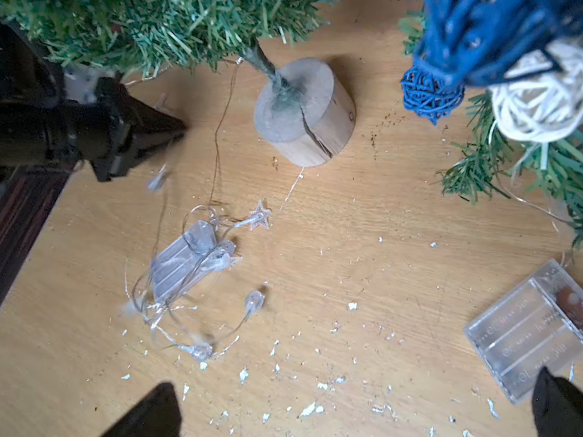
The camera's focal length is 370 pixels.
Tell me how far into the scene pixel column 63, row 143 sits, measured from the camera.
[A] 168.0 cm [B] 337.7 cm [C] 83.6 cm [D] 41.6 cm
[D]
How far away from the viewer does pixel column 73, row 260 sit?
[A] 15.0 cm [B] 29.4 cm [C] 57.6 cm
[C]
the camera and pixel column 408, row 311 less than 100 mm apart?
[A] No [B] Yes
[A]
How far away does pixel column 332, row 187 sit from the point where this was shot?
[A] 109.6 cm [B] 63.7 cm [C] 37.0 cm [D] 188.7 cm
[C]
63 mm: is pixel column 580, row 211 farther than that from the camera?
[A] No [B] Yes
[B]
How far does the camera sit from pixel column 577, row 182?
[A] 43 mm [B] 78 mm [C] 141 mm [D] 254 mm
[C]
